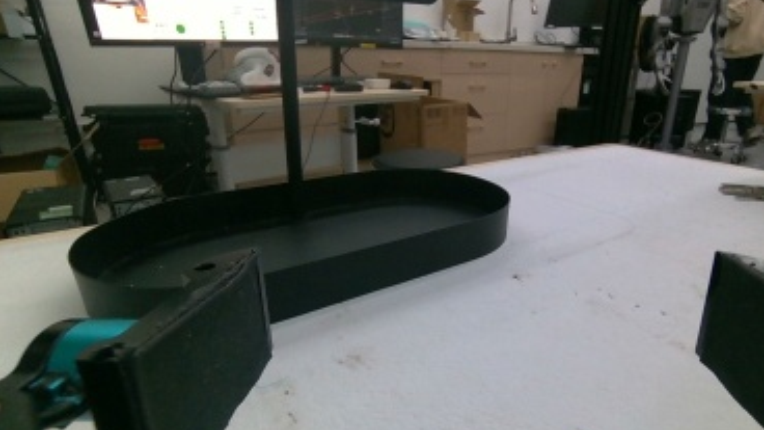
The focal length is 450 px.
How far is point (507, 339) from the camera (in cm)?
23.5
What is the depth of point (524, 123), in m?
3.365
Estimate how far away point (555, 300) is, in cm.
27.5
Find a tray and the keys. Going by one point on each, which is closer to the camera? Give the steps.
Tray: at (312, 231), depth ≈ 36.7 cm
Keys: at (756, 192), depth ≈ 50.6 cm
Compare the depths: 36.7 < 50.6
Answer: tray
